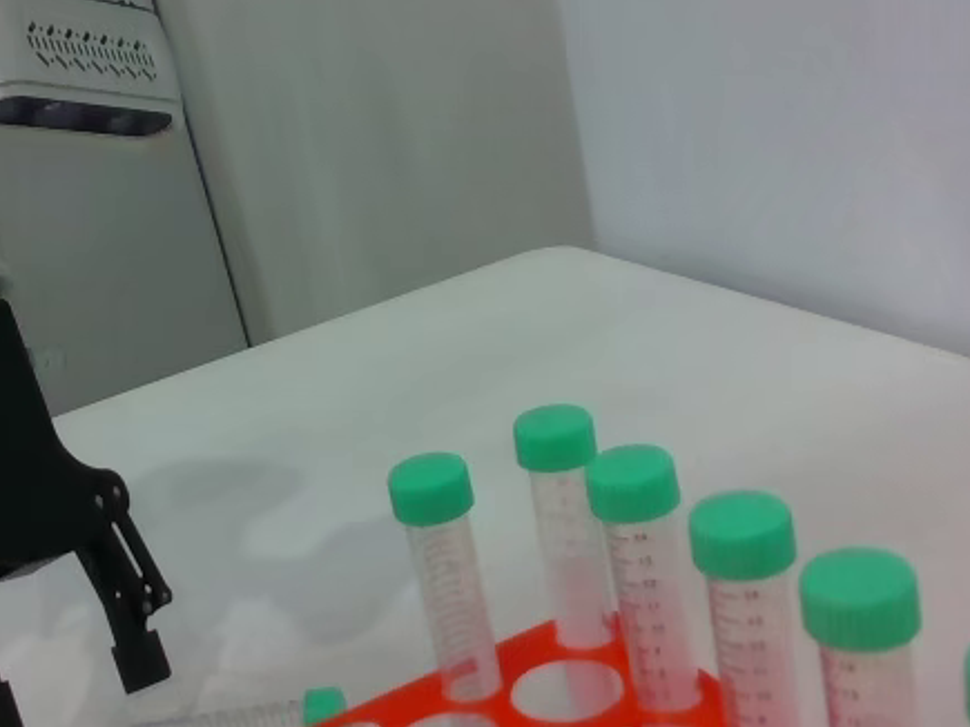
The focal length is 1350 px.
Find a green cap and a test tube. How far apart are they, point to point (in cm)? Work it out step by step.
Green cap: pixel (857, 589), depth ≈ 26.6 cm
Test tube: pixel (431, 493), depth ≈ 34.5 cm
Difference in the image plane ≈ 7.5 cm
Depth difference = 34.5 - 26.6 = 7.9 cm
Straight-line distance = √(difference in the image plane² + depth difference²) = √(7.5² + 7.9²) = 10.9 cm
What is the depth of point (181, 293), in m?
2.172
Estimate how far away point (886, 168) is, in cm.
68.0
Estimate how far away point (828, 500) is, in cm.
56.8
